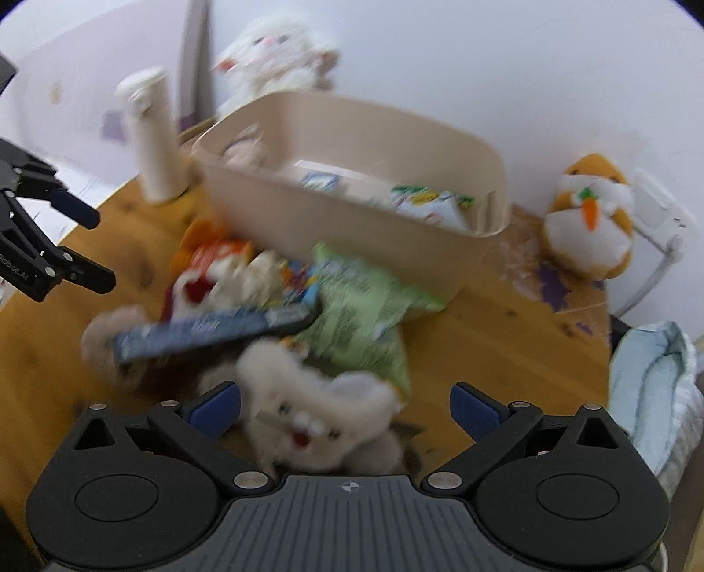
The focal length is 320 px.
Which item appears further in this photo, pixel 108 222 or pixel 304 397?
pixel 108 222

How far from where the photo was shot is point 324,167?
422mm

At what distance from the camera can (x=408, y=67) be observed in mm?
399

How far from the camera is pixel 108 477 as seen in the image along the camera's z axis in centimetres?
4.6

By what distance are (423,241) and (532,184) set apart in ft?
1.004

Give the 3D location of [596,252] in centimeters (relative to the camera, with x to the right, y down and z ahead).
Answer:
(30.2, -5.9, 31.2)

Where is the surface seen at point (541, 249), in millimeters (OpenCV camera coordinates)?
(263, -70, 386)

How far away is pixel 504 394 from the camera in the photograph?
0.276 metres

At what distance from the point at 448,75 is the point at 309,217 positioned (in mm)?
342

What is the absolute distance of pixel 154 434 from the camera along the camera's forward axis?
0.240ft

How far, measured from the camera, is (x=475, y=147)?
336 millimetres

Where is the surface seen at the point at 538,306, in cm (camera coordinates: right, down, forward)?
(22.1, 0.5, 33.4)

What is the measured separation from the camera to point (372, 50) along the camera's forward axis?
39.3 centimetres

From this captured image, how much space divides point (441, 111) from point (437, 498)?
514 mm

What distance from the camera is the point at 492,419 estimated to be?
0.089 meters

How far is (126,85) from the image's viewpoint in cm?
22.9

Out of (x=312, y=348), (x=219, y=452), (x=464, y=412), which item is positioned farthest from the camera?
(x=312, y=348)

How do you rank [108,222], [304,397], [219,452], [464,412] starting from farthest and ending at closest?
[108,222], [304,397], [464,412], [219,452]

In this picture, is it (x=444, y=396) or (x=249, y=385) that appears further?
(x=444, y=396)

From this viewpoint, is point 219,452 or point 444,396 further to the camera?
point 444,396

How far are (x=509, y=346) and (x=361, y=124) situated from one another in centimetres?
30.9

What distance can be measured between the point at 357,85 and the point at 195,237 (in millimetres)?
360

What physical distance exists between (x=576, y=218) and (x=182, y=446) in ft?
1.443
